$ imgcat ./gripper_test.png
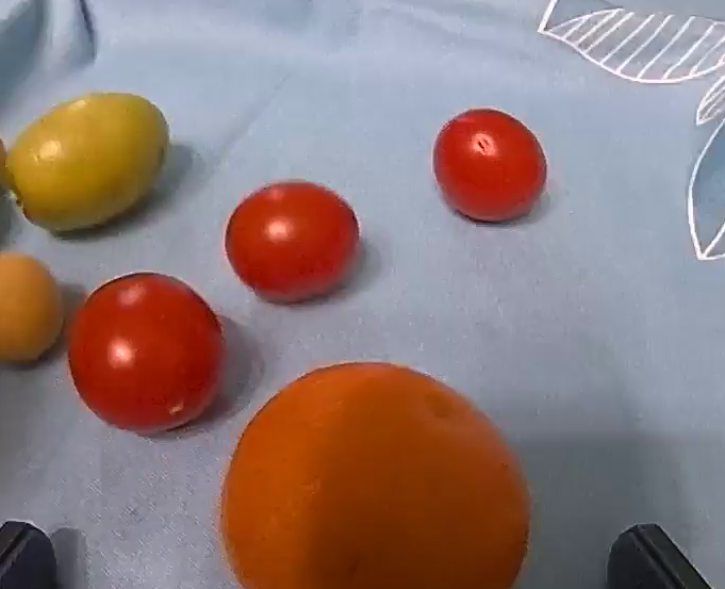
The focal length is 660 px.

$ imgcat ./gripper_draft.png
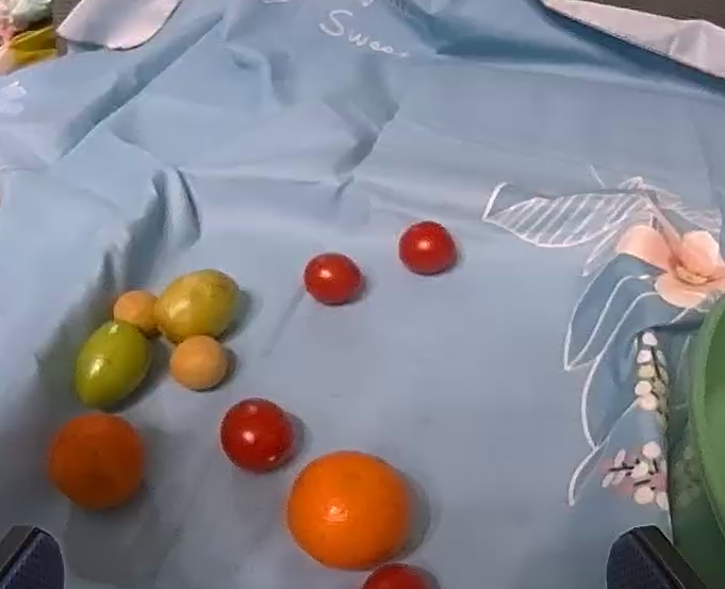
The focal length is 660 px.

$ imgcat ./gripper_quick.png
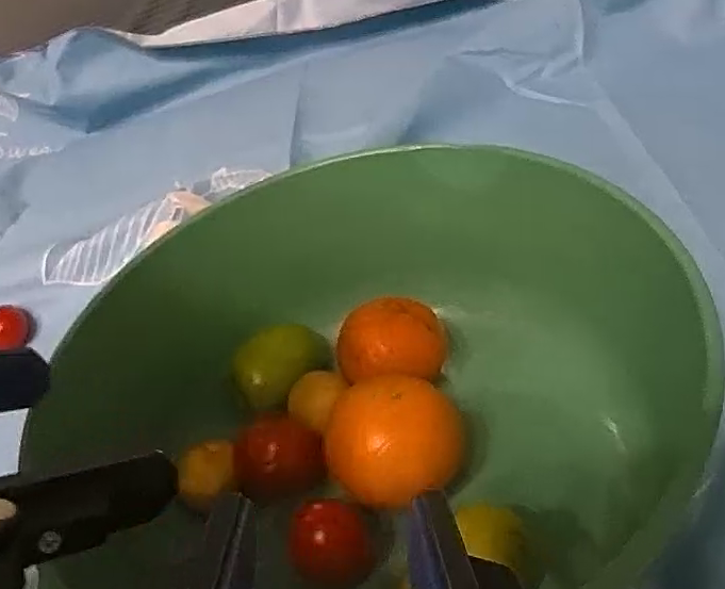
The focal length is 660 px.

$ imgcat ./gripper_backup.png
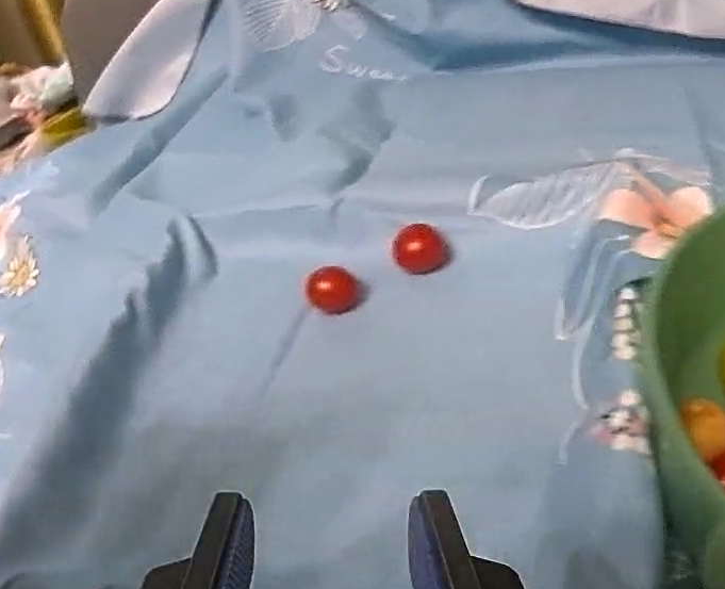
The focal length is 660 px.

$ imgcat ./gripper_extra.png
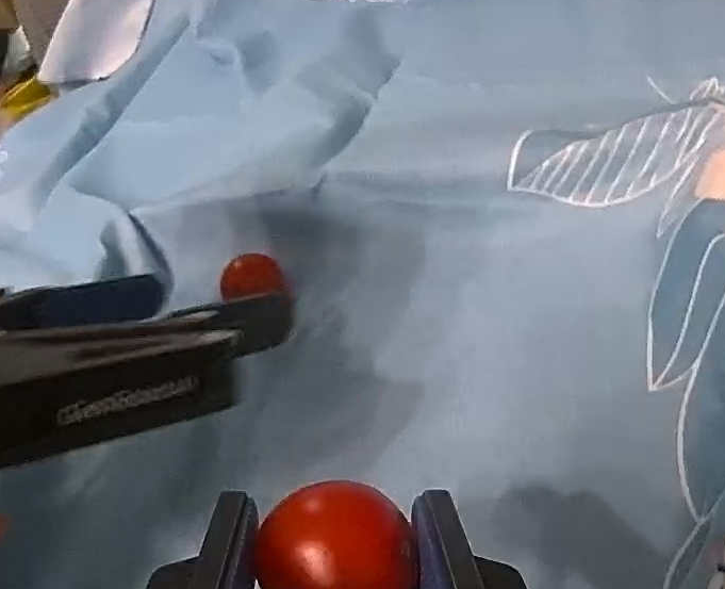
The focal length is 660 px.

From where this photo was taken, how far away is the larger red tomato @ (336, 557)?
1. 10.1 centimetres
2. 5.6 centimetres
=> 1
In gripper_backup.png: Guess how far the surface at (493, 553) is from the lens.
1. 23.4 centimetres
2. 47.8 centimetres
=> 1
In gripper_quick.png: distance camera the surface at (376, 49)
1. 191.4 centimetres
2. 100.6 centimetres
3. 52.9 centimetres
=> 3
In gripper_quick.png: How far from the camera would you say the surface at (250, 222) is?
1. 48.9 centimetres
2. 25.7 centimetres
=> 2
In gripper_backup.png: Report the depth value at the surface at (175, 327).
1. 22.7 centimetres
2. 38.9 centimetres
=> 2
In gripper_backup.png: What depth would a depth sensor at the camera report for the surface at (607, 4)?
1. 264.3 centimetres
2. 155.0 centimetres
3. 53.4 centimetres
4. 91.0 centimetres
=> 3
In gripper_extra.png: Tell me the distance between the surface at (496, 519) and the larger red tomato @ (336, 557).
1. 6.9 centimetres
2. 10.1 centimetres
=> 2
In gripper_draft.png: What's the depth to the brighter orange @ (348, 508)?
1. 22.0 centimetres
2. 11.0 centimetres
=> 1
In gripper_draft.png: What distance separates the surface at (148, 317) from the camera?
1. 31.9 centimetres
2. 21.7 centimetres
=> 1
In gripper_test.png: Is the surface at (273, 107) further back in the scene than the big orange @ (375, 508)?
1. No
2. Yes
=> 2
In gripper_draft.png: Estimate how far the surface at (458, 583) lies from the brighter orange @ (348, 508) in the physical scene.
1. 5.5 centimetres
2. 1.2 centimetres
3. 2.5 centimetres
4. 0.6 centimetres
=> 1
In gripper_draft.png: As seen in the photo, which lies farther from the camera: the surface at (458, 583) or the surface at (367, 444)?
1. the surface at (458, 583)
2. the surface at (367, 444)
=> 2
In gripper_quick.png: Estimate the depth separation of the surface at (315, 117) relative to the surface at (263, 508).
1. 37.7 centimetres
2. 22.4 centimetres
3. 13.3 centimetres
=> 2
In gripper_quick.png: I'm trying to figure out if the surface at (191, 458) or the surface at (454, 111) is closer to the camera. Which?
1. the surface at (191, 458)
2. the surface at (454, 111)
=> 1
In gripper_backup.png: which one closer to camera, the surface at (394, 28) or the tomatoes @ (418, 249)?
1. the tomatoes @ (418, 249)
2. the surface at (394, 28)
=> 1
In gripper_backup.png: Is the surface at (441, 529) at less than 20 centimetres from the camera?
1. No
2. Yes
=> 2
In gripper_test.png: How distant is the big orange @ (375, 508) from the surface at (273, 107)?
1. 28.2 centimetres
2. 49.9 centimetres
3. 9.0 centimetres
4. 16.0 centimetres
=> 4
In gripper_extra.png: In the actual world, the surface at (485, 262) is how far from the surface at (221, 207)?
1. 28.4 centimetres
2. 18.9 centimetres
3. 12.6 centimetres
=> 3
